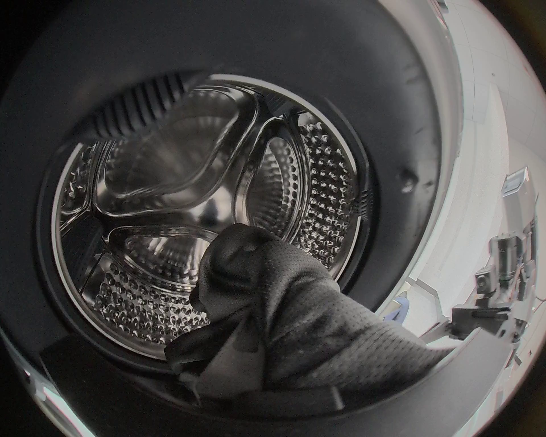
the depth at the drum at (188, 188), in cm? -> 24.5
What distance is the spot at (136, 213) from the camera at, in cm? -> 21.9
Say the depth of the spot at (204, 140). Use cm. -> 23.5
